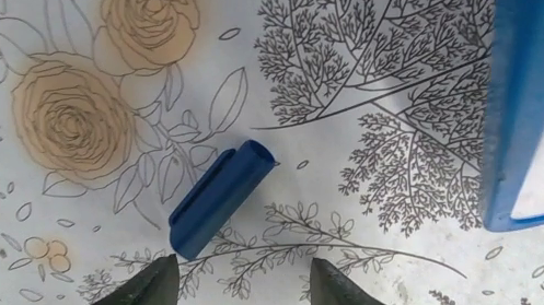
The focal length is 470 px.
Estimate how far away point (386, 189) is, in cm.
13.8
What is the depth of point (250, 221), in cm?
15.0
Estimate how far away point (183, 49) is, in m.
0.128
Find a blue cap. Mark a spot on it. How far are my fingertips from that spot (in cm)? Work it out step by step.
Where the fingertips would meet: pixel (241, 268), depth ≈ 14.9 cm
Blue cap: pixel (241, 166), depth ≈ 13.3 cm
Forward = object depth - fingertip depth = 13.3 - 14.9 = -1.6 cm
Right of the fingertips ≈ 0.0 cm
Down from the fingertips ≈ -3.1 cm
Total distance = √(forward² + right² + down²) = √((-1.6)² + 0.0² + (-3.1)²) = 3.5 cm
